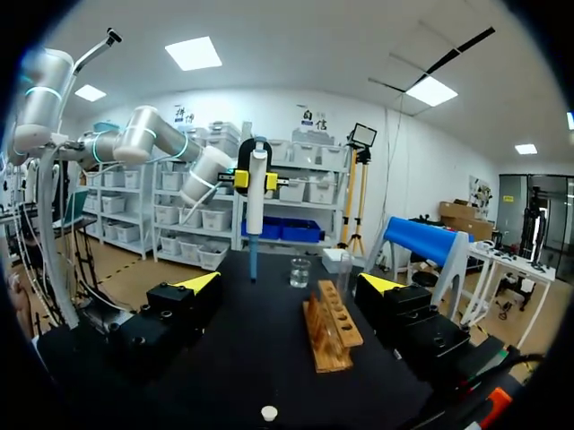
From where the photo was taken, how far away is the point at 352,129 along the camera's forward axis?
250.5 centimetres

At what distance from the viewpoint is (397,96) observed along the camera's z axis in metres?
2.071

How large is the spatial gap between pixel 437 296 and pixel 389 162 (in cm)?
279.9

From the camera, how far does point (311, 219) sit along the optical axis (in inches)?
101.75

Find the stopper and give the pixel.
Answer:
(267, 413)

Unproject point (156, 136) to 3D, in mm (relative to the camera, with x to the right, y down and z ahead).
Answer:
(-451, -244, 483)

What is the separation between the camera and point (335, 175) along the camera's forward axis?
2499 mm

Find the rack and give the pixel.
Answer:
(332, 327)

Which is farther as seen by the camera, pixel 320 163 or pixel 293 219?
pixel 293 219

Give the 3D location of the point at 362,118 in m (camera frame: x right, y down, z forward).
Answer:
(1.092, -1.380, 2.500)

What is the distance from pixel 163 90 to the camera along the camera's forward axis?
217.2cm

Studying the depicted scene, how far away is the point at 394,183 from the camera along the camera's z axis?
2.624m

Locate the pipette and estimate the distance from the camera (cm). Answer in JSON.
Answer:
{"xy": [256, 204], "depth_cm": 27.1}

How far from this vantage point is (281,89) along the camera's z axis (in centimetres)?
239.8

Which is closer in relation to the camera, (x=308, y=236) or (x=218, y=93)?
(x=308, y=236)

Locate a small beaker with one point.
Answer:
[300, 271]

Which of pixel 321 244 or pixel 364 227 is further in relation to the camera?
pixel 364 227

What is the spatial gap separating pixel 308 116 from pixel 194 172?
7.837 feet

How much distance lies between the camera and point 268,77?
2144mm

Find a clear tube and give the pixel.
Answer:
(345, 271)

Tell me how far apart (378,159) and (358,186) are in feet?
1.871

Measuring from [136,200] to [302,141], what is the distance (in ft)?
9.352
